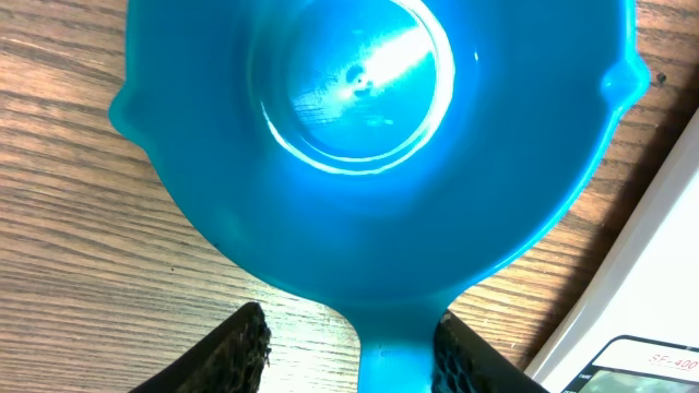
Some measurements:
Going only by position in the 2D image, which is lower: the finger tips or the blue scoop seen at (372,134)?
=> In the 2D image, the finger tips appear lower than the blue scoop seen at (372,134).
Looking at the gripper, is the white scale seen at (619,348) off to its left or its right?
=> My answer: right.
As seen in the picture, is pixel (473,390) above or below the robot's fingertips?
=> In the picture, pixel (473,390) is below the robot's fingertips.
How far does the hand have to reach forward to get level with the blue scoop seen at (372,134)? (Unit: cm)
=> Estimated 3.2 centimetres.
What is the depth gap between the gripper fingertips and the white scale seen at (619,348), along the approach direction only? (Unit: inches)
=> Close to 0.8 inches.
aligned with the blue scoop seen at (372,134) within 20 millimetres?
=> No.
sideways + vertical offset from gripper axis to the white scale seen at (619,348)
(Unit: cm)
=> Move 10.0 centimetres right and 3.4 centimetres down.
